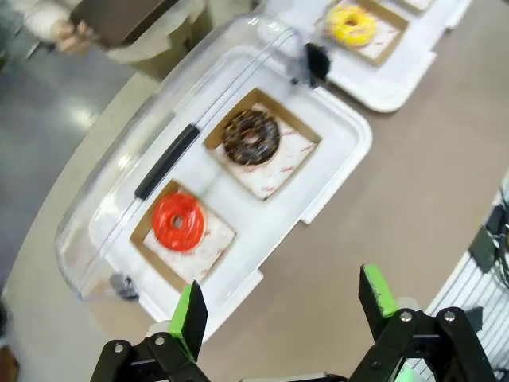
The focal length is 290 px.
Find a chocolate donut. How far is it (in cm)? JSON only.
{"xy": [250, 137], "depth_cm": 44.0}
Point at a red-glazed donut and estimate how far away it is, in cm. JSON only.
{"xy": [177, 218], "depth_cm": 43.5}
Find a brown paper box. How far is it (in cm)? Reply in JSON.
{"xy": [255, 97], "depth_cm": 45.0}
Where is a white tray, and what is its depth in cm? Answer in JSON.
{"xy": [262, 223], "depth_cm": 44.0}
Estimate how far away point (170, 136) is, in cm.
27.8
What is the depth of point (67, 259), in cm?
30.5
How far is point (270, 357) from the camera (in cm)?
41.1
